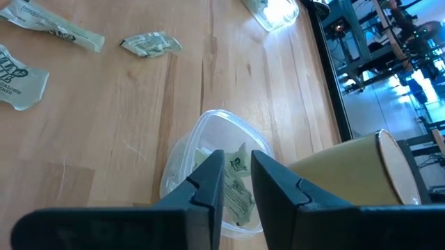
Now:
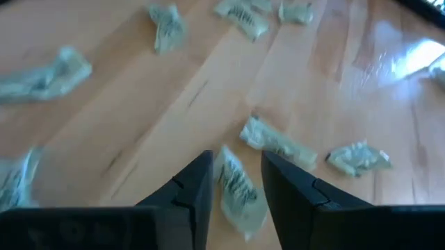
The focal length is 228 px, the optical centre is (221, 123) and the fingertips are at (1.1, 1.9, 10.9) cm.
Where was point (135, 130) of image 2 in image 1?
out of view
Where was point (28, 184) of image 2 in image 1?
out of view
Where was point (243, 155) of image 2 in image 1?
[9, 39]
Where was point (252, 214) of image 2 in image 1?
[24, 89]
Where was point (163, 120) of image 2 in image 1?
out of view
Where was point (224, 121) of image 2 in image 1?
out of view
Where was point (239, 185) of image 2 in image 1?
[1, 62]
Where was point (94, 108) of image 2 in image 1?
out of view
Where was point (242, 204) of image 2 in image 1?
[8, 81]
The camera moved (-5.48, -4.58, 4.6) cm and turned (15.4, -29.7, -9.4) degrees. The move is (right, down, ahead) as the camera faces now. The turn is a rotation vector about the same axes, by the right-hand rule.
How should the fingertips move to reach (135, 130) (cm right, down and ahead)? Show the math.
Match in image 1: out of view, so can't triangulate
Depth by eye ≈ 14.9 cm
Right of the camera = (x − centre x) × depth / focal length = (135 − 221) × 14.9 / 228 = -5.6 cm
Down from the camera = (y − centre y) × depth / focal length = (130 − 123) × 14.9 / 228 = 0.5 cm
From the fingertips = (right, down, depth) − fingertips = (-5.6, 0.5, 14.9) − (1.1, 1.9, 10.9) = (-6.7, -1.4, 4.0) cm
Between the fingers? no
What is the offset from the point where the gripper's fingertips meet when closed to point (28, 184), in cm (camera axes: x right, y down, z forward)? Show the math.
Match in image 1: out of view, so can't triangulate
Depth by eye ≈ 11.2 cm
Right of the camera = (x − centre x) × depth / focal length = (28 − 221) × 11.2 / 228 = -9.5 cm
Down from the camera = (y − centre y) × depth / focal length = (184 − 123) × 11.2 / 228 = 3.0 cm
From the fingertips = (right, down, depth) − fingertips = (-9.5, 3.0, 11.2) − (1.1, 1.9, 10.9) = (-10.6, 1.1, 0.3) cm
Between the fingers? no
